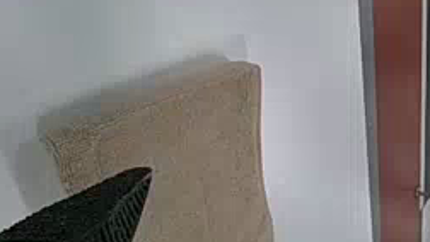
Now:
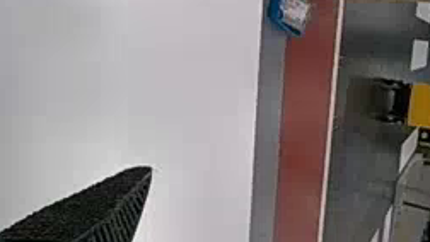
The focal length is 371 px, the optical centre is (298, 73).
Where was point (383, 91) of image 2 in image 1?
out of view
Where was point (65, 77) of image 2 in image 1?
out of view
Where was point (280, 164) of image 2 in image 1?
[376, 45]
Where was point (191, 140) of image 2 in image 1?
out of view
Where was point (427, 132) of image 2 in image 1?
out of view
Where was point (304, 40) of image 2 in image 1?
out of view
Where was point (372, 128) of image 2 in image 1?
out of view
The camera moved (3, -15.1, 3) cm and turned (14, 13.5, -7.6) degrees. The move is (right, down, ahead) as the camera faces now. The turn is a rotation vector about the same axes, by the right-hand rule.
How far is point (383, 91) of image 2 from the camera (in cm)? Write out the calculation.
In image 1: out of view, so can't triangulate
Depth by eye ≈ 485.2 cm
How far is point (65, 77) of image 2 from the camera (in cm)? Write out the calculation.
In image 1: out of view, so can't triangulate
Depth by eye ≈ 27.7 cm
